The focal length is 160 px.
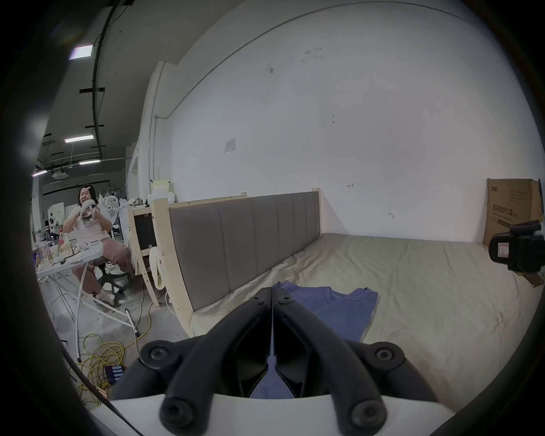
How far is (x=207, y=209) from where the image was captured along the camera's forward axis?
1.620ft

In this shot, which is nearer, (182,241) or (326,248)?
(182,241)

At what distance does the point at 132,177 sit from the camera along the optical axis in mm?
3236

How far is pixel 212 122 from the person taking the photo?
2009mm

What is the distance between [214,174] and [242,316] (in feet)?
7.57

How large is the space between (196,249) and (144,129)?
4.51 m

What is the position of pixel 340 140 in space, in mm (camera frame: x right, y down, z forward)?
(544, -628, 1123)

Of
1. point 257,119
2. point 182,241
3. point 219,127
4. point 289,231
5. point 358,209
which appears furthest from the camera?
point 219,127

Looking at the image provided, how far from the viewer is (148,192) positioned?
10.433ft

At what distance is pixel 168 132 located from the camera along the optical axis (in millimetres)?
3083

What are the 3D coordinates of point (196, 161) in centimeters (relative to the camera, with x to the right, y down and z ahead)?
(-128.3, -94.7, 239.4)

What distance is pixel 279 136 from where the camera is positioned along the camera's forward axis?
1439 mm

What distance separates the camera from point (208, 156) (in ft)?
7.11

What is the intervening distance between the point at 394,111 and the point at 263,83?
1388mm

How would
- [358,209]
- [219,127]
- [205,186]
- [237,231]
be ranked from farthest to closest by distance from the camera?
[205,186] > [219,127] > [358,209] > [237,231]

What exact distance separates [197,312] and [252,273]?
284 mm

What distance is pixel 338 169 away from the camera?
1187 millimetres

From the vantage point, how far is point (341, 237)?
1.15 m

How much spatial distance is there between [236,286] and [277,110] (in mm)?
1578

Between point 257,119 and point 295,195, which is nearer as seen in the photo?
point 295,195

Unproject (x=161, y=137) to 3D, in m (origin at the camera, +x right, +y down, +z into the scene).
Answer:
(-2.878, -2.096, 3.168)

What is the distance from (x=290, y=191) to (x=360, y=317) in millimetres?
1245

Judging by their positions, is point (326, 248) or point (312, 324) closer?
point (312, 324)
